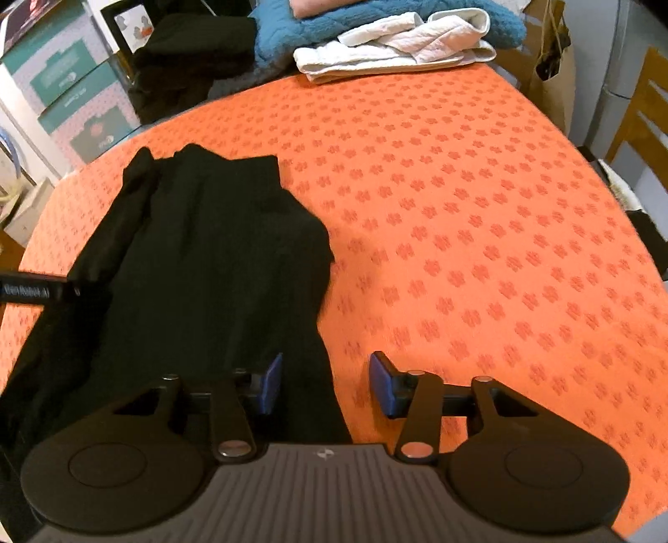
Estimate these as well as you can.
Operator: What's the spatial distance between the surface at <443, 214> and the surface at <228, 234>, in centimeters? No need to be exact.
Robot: 16 cm
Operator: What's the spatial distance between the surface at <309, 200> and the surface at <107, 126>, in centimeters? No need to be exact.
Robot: 45 cm
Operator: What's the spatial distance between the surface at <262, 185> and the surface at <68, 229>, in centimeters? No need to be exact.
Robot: 32 cm
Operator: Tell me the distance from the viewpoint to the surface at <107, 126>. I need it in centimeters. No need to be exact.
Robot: 39 cm
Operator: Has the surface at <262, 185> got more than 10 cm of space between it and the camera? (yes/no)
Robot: yes
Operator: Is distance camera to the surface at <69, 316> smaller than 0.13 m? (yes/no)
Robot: no
